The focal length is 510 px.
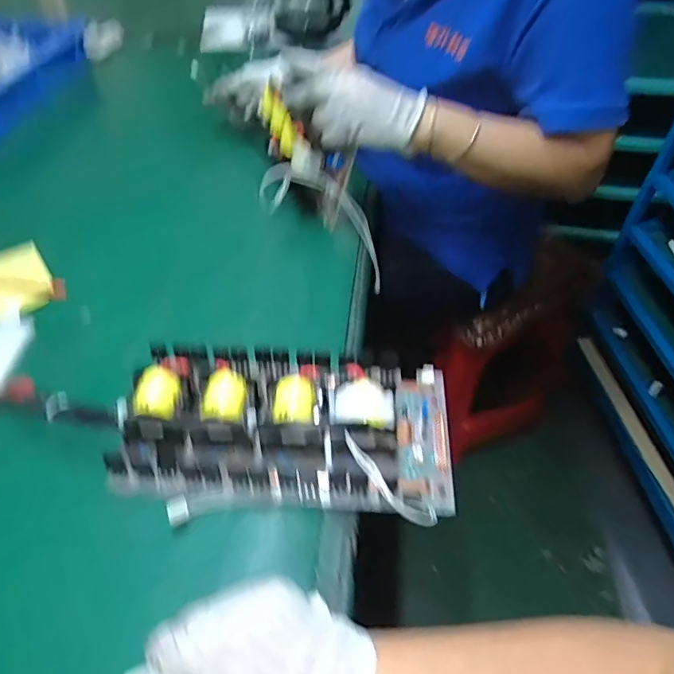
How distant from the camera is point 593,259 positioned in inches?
43.56

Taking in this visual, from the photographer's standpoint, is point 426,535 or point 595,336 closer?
point 426,535

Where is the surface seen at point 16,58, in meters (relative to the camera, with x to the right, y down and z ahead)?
(-0.586, -0.509, 0.923)

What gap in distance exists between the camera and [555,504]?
45.33 inches

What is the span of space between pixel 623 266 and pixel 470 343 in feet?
1.465

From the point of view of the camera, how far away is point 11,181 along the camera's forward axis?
36.16 inches

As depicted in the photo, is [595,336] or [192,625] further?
[595,336]

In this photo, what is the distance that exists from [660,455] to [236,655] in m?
1.136

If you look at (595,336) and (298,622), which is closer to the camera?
(298,622)

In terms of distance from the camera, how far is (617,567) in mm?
1074

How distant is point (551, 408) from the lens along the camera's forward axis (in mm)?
1274

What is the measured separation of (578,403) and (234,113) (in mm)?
1034

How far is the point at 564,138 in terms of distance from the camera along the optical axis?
57.1 centimetres

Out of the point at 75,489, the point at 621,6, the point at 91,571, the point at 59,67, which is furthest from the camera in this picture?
the point at 59,67

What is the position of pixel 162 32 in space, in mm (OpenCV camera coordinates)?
(-420, -735, 1217)

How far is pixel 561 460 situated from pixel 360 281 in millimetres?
861

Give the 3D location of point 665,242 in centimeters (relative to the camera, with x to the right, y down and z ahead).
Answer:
(70.9, -20.4, 109.2)

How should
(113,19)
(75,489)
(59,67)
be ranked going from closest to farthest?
1. (75,489)
2. (59,67)
3. (113,19)

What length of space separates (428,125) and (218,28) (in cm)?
94.8

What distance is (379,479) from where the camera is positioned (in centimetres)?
37.9

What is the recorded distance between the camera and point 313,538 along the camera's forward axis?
39.8 cm

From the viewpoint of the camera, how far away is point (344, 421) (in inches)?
16.35

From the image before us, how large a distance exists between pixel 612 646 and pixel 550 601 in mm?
867
